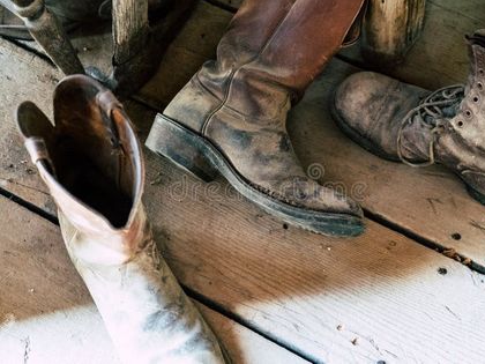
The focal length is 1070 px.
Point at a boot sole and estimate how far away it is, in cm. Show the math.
Location: (217, 163)
Endpoints: (150, 131), (356, 235)
Size in the image = √((356 - 150)² + (235 - 131)²) = 231 px
Actual size ≈ 26.4 cm
Depth = focal length × actual size / size in the image = 1070 × 26.4 / 231 = 122.3 cm
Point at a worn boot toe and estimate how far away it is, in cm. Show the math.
Location: (374, 110)
Endpoints: (364, 72), (387, 158)
Size in the image = √((387 - 364)² + (158 - 72)²) = 89 px
Actual size ≈ 10.9 cm
Depth = focal length × actual size / size in the image = 1070 × 10.9 / 89 = 131.0 cm
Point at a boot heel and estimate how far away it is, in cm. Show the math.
Location: (179, 147)
Endpoints: (153, 125), (215, 177)
Size in the image = √((215 - 153)² + (177 - 125)²) = 81 px
Actual size ≈ 9.3 cm
Depth = focal length × actual size / size in the image = 1070 × 9.3 / 81 = 122.9 cm
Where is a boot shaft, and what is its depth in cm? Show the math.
Location: (89, 168)
Endpoints: (61, 82), (119, 260)
Size in the image = √((119 - 61)² + (260 - 82)²) = 187 px
Actual size ≈ 19.6 cm
Depth = focal length × actual size / size in the image = 1070 × 19.6 / 187 = 112.1 cm
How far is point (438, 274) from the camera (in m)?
1.242
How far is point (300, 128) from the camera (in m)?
1.328
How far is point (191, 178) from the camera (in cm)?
128.9
